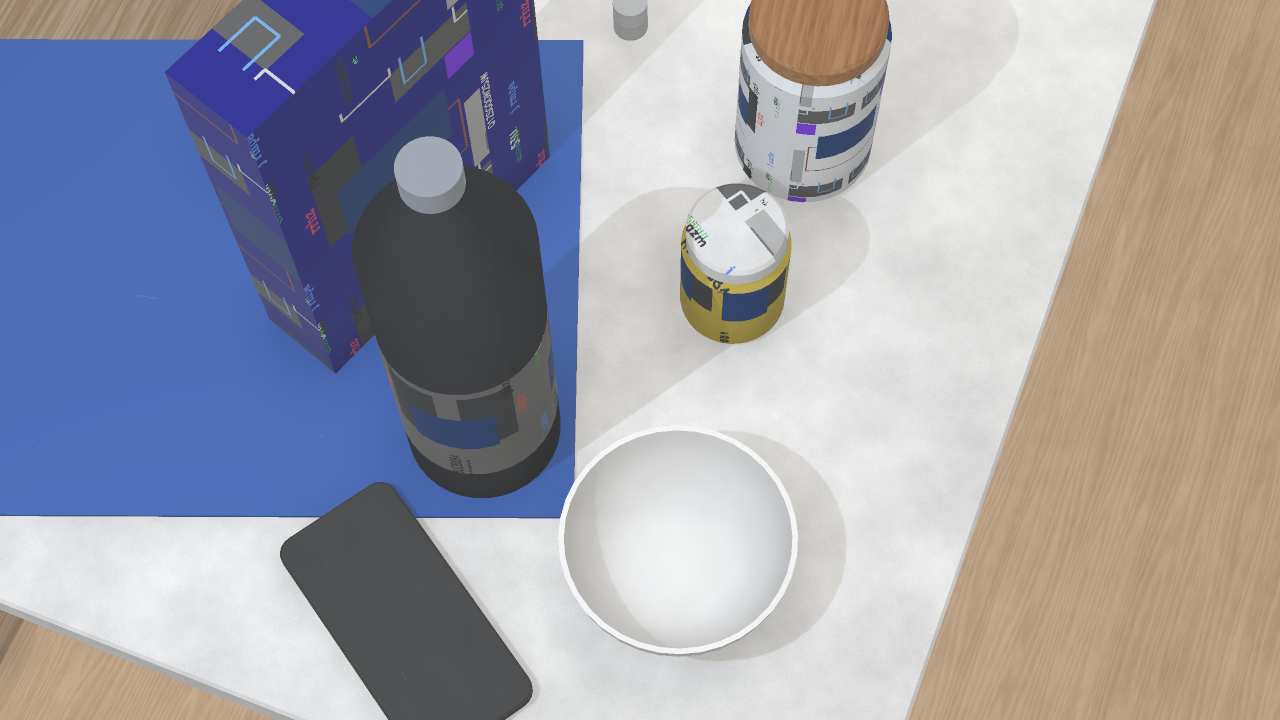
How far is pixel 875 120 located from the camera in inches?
47.03

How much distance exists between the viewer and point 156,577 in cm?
115.2

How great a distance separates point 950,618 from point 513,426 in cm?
110.6

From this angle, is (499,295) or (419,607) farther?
(419,607)

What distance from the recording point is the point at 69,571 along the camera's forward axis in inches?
45.42

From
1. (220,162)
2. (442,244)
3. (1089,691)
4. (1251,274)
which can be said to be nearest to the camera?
(442,244)

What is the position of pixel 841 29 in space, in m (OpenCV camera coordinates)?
(0.109, -0.179, 1.115)

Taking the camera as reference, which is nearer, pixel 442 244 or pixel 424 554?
pixel 442 244

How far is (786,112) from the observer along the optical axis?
1143mm

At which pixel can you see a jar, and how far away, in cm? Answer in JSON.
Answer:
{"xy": [810, 93], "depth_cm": 112.1}

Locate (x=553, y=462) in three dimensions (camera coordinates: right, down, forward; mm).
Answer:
(-49, 58, 1174)

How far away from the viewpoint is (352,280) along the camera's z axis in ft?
3.714

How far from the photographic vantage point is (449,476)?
1142 mm

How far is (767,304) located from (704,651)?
0.674ft

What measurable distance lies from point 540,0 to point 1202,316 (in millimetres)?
1156

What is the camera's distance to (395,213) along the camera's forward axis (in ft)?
3.030

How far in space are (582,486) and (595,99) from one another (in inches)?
10.80

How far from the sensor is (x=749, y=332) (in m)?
1.186
